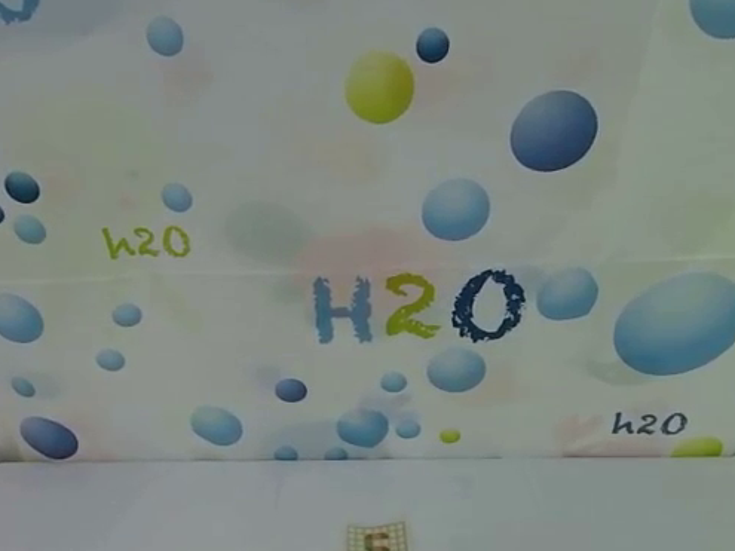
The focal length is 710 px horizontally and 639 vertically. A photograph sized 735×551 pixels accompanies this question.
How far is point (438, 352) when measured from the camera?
708 mm

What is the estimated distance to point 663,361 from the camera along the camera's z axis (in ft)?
2.385

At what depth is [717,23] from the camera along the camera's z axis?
570mm

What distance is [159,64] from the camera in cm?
56.0

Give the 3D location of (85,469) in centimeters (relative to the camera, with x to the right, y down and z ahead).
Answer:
(-31.8, 24.1, 76.0)

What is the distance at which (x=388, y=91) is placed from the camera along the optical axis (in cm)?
57.8

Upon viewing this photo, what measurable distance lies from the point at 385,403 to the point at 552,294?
0.209 m

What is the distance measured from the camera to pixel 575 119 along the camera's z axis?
59.9 cm

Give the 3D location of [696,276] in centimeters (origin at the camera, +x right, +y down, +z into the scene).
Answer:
(30.3, 0.3, 68.2)

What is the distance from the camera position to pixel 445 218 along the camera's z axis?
63.5 cm

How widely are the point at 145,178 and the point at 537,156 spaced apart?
1.070 feet

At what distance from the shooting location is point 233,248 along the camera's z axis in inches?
25.50

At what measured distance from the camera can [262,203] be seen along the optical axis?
24.60 inches

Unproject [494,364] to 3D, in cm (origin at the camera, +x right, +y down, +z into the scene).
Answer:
(12.9, 10.1, 72.5)
